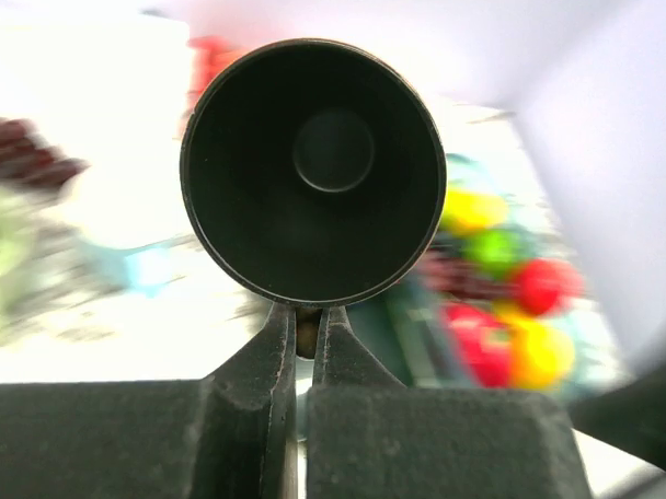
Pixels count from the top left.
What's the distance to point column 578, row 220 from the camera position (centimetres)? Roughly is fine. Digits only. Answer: 84
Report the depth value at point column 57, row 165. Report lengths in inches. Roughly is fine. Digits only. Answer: 16
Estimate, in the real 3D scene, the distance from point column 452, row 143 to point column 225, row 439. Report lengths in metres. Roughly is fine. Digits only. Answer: 0.81
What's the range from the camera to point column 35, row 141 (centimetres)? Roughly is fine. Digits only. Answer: 40
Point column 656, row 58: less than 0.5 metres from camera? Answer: No.
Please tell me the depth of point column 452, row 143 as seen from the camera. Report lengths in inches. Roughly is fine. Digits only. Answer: 31
